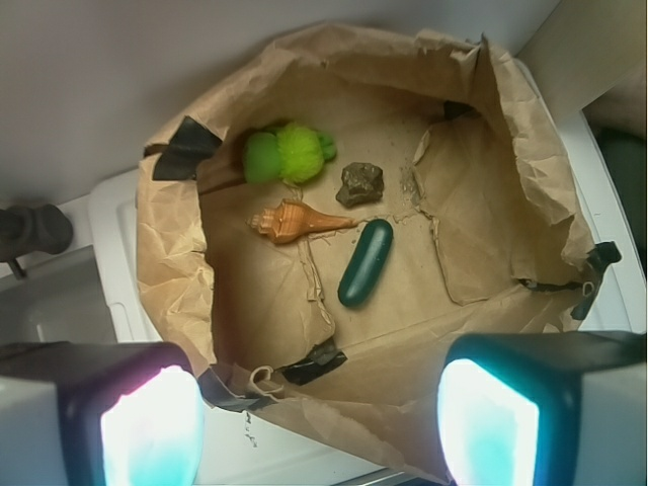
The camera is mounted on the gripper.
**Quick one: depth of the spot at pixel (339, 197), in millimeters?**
273mm.

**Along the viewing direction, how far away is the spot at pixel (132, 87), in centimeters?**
20.3cm.

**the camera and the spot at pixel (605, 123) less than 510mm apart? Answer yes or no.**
Yes.

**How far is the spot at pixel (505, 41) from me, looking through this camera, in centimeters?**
26.4cm.

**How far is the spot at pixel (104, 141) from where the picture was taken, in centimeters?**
24.3cm.

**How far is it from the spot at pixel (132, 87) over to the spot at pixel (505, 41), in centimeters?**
29.5cm.

